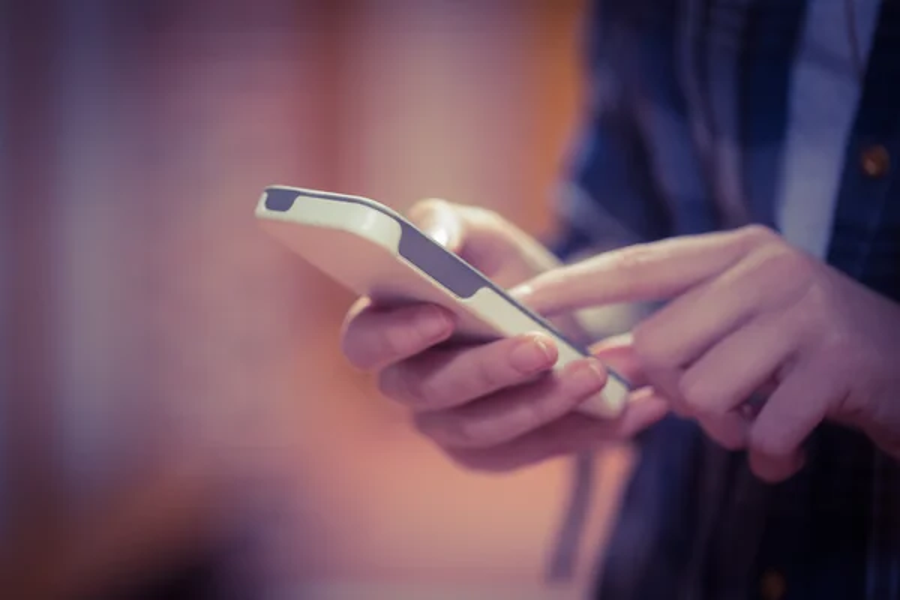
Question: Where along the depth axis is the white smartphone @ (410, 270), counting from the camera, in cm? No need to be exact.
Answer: 38 centimeters

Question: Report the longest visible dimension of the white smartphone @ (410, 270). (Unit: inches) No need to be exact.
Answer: 5 inches

